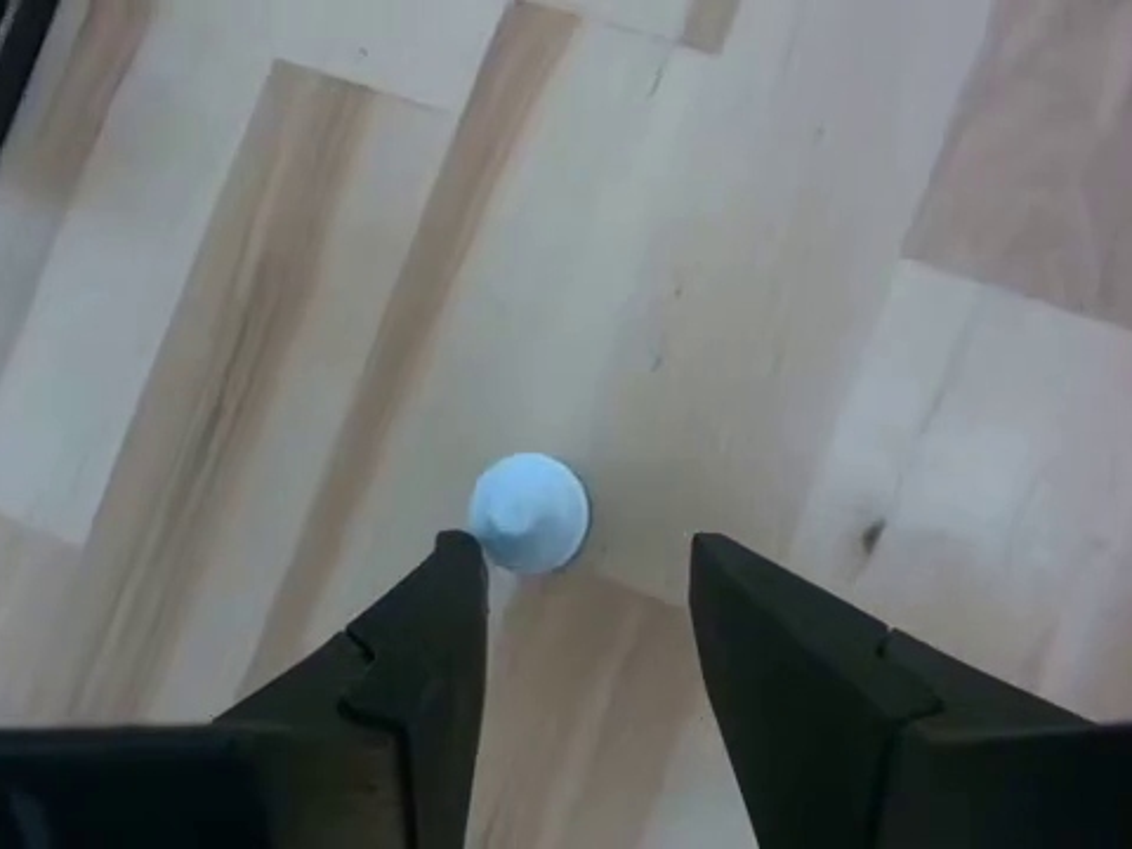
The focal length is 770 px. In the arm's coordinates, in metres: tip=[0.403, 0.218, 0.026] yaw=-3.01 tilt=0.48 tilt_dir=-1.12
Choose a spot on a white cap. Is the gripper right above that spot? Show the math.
White cap: at (527, 512)
Where the gripper would land: (602, 546)
Offset right in the picture ≈ -0.011 m
Offset up in the picture ≈ 0.007 m
Picture right, in the arm's axes = (cos(yaw), sin(yaw)) = (cos(-3.01), sin(-3.01)) = (-0.991, -0.131)
Picture up, in the arm's axes = (-sin(yaw), cos(yaw)) = (0.131, -0.991)
Move = offset right * picture right + offset up * picture up = -0.011 * (-0.991, -0.131) + 0.007 * (0.131, -0.991) = (0.012, -0.005) m
Goal = tip + move = (0.403, 0.218) + (0.012, -0.005) = (0.415, 0.213) m
Distance to move = sqrt(0.012^2 + (-0.005)^2) = 0.013 m
Lined up (within 0.02 m)? 0.013 < 0.02, so yes
